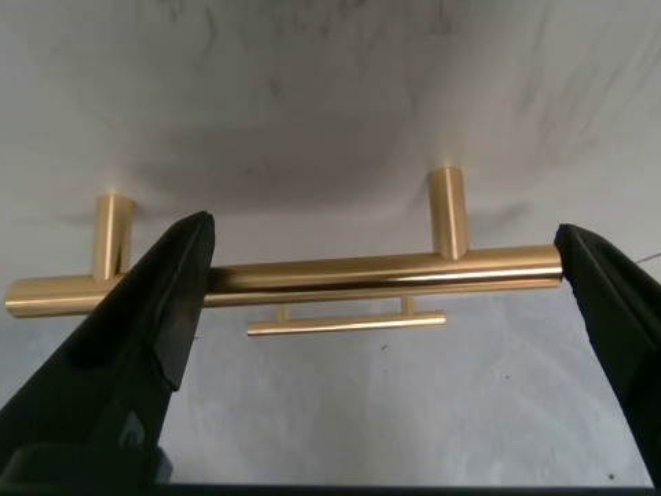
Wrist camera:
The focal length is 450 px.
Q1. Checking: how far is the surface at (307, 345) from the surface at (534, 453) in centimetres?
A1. 27.0

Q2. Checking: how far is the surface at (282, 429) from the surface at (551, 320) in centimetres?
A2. 32.3

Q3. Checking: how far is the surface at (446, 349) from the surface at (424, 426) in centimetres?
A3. 8.6

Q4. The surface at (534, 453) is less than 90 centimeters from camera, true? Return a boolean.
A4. true

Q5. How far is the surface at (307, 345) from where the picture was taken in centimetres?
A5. 52.0

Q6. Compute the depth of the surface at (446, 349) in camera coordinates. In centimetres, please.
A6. 49.6

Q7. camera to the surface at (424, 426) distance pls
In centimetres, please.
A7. 48.1

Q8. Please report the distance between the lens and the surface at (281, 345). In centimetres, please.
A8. 52.5

